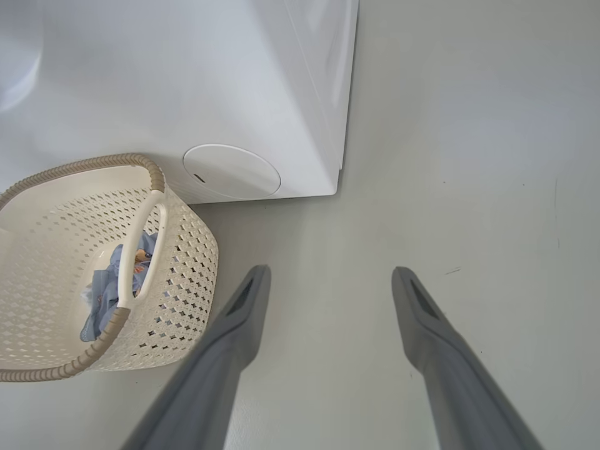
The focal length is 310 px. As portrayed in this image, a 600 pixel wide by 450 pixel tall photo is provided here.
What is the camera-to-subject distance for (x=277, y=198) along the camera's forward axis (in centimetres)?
38.7

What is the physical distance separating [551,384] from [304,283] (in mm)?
241

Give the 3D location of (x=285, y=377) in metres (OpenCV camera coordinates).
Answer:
(-0.014, 0.155, 0.311)

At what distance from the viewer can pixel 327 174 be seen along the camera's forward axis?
32.7 cm

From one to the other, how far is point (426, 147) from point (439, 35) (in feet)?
0.669

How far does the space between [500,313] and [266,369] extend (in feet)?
0.774

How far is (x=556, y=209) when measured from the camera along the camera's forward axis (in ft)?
0.938

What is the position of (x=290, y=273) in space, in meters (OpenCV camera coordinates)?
(-0.011, 0.056, 0.358)

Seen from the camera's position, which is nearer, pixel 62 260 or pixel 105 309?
pixel 105 309

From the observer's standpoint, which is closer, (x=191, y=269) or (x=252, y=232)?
(x=191, y=269)

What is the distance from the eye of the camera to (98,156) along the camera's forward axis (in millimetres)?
346

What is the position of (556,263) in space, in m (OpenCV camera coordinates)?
(0.241, 0.036, 0.267)

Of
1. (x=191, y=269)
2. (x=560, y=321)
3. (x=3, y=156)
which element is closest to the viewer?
(x=560, y=321)

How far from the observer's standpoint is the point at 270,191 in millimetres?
372

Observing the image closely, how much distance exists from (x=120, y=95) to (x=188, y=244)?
0.148 m

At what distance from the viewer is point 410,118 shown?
391 mm

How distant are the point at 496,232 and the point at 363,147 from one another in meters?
0.189

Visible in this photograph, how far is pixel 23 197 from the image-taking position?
396 millimetres

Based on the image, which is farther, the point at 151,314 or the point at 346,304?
the point at 346,304

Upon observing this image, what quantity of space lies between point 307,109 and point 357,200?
140 millimetres

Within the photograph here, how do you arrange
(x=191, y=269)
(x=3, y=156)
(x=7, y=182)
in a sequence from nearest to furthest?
(x=191, y=269) < (x=3, y=156) < (x=7, y=182)

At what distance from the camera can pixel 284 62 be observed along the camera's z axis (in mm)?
219

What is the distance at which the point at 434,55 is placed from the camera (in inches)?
16.55
